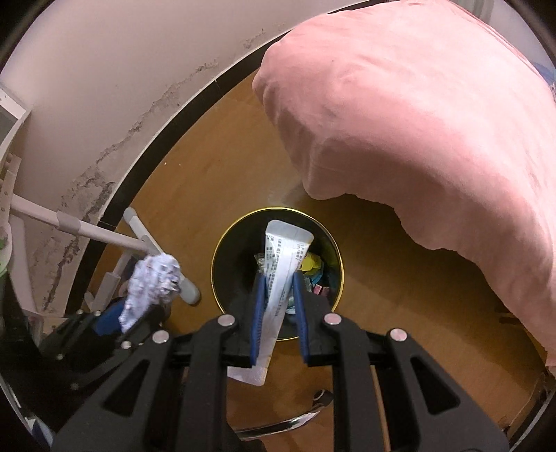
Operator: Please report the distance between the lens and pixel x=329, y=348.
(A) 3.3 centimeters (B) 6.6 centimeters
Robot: B
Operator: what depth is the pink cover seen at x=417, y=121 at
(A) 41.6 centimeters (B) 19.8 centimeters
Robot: B
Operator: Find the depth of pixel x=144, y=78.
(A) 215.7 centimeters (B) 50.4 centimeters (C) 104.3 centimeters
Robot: B
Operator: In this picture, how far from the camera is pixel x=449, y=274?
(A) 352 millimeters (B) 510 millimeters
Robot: B
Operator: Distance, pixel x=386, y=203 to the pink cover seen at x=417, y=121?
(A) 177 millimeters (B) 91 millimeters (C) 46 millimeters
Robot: A
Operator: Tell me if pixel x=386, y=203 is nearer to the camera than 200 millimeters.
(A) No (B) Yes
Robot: A
